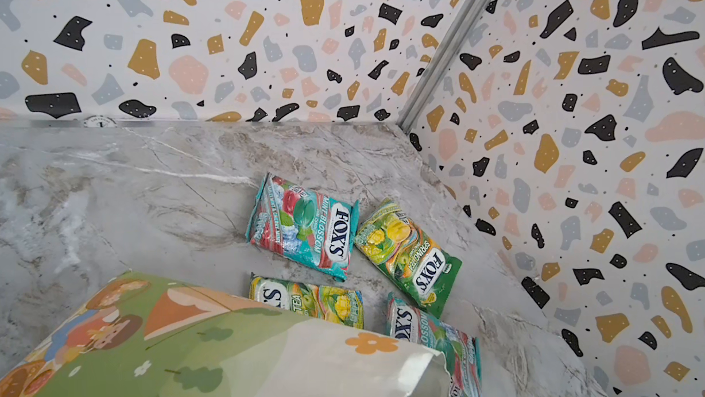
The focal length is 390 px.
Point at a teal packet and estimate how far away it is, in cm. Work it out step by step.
Location: (300, 223)
Edge pixels: (254, 210), (352, 242)
Size in pixels = √((352 - 254)² + (242 - 210)²) = 103 px
Physical size ≈ 14.1 cm
Depth = focal length · physical size / size in pixels = 390 · 14.1 / 103 = 53.4 cm
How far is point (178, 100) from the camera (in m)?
0.593
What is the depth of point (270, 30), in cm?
58.5
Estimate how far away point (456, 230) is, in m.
0.710
